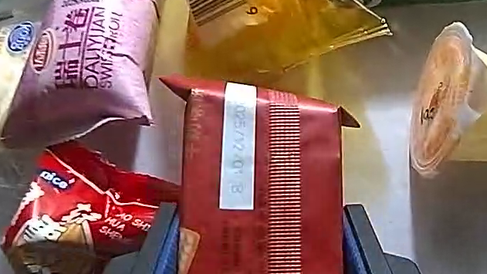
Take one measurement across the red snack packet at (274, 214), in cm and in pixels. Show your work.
Physical size ≈ 3.9 cm
Endpoints: (180, 208), (341, 219)
Apparent size = √((341 − 180)² + (219 − 208)²) = 161 px
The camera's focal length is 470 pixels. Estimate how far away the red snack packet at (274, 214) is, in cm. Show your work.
Depth = focal length × physical size ÷ apparent size = 470 × 3.9 ÷ 161 = 11.4 cm
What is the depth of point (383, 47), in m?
0.175
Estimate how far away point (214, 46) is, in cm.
16.0
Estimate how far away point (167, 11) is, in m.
0.212
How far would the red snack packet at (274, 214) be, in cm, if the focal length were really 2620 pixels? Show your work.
Depth = focal length × physical size ÷ apparent size = 2620 × 3.9 ÷ 161 = 63.5 cm
